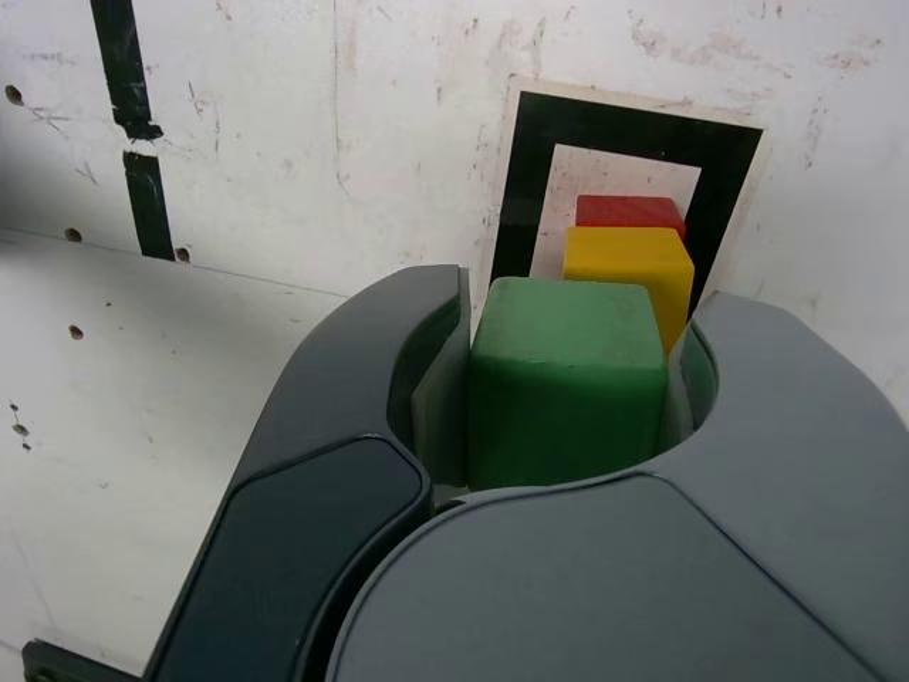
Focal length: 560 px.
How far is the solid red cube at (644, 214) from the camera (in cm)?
21.8
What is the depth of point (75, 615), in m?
0.537
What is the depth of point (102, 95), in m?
0.261
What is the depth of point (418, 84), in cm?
23.2
